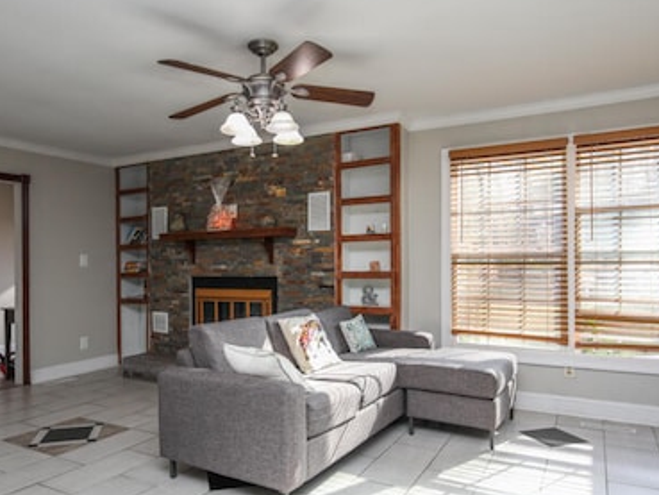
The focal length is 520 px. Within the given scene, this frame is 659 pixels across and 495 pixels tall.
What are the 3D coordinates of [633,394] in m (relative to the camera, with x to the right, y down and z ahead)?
(2.31, 1.13, 4.05)

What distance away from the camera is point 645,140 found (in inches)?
162

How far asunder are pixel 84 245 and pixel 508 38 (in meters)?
4.98

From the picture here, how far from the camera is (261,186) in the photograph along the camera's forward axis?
17.8ft

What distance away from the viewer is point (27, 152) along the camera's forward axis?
5.44m

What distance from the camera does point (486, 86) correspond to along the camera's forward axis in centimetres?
400

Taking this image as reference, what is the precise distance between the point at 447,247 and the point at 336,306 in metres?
1.12

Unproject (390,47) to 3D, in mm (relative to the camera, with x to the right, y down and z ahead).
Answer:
(363, -1208, 3249)

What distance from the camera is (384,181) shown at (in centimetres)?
498

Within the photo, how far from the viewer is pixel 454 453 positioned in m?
3.35

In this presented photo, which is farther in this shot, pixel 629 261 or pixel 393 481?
pixel 629 261

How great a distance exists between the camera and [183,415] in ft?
9.28

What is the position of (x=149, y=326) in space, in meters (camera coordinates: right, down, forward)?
(-2.18, 0.96, 6.19)

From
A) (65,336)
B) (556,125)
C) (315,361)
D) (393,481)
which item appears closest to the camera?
(393,481)

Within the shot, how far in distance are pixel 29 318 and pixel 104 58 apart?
3.31 metres

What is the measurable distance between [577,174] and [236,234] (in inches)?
124

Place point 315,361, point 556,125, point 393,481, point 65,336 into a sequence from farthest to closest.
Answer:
point 65,336 → point 556,125 → point 315,361 → point 393,481

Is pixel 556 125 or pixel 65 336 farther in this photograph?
pixel 65 336

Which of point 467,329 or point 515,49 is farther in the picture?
point 467,329

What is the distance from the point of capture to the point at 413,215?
488cm

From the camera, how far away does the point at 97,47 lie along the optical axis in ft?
10.3

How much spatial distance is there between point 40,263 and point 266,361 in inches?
155

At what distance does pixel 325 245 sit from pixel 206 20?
2.57 metres
